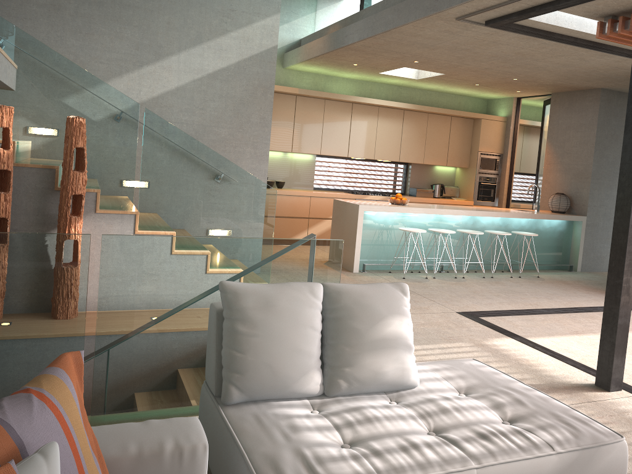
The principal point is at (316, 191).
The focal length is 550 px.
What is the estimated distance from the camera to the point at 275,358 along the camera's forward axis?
2.29 m

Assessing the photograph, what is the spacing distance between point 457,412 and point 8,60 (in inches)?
143

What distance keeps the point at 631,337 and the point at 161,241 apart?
4736mm

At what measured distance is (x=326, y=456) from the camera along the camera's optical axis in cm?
190

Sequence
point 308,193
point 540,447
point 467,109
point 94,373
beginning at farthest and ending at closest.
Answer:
point 467,109 → point 308,193 → point 94,373 → point 540,447

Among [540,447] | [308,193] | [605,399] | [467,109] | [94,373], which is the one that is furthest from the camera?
[467,109]

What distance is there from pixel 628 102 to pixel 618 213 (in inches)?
30.4

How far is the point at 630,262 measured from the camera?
3756 millimetres

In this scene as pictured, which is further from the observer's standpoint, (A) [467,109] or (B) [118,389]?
(A) [467,109]

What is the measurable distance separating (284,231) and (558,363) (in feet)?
17.3

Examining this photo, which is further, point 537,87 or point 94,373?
point 537,87

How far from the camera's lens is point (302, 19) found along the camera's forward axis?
9401mm

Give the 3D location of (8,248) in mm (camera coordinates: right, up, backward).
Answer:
(-1428, -266, -2536)

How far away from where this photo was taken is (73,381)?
56.6 inches

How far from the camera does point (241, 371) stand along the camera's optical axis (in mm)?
2247

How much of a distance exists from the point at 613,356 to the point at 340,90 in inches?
272

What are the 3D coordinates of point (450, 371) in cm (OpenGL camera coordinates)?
(70, -94, -286)

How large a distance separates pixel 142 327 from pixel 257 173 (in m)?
3.87

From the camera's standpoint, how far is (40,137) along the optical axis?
4438mm

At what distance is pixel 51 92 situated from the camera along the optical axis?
4444mm

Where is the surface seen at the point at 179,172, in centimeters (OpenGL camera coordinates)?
(-123, 17, -489)

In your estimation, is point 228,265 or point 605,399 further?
point 605,399

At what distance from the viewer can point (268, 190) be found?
17.2ft
